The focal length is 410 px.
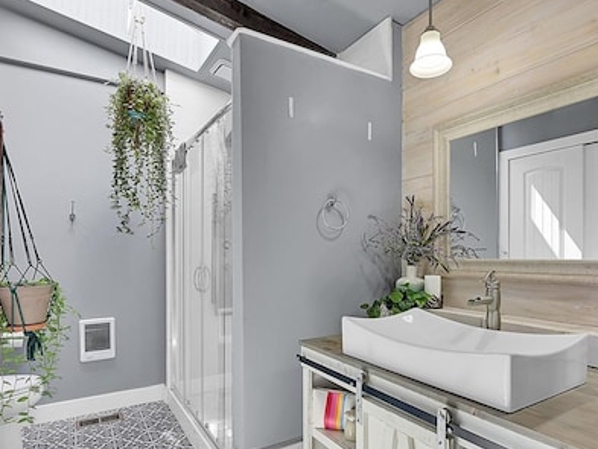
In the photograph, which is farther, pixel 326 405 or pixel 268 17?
pixel 268 17

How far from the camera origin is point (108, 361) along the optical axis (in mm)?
3061

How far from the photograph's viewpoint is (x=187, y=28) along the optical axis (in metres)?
3.14

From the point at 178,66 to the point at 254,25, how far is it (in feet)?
3.88

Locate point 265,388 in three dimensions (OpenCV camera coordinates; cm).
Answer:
(-14, 74, 177)

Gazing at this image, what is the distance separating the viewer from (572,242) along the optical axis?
139cm

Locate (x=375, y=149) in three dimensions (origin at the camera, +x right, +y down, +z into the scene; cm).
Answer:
(40, -38, 212)

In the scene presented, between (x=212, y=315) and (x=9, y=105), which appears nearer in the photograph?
(x=212, y=315)

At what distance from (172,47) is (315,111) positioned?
1741 mm

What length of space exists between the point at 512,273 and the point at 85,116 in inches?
118

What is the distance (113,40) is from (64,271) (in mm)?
1678

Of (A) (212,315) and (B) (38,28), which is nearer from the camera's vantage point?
(A) (212,315)

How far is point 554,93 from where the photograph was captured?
4.86 feet

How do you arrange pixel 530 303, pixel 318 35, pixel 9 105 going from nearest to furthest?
pixel 530 303
pixel 318 35
pixel 9 105

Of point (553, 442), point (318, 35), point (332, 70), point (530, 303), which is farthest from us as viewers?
point (318, 35)

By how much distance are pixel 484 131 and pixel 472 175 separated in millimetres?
193

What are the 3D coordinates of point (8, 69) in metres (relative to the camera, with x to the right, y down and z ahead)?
(-1.90, -1.00, 2.93)

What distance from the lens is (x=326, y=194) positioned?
6.44 ft

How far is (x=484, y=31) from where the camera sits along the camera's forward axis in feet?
5.87

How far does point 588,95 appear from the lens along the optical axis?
1382 mm

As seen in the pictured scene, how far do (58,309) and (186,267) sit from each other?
0.77m

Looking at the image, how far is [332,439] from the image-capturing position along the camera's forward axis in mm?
1488

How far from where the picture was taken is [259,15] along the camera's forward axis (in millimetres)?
2332
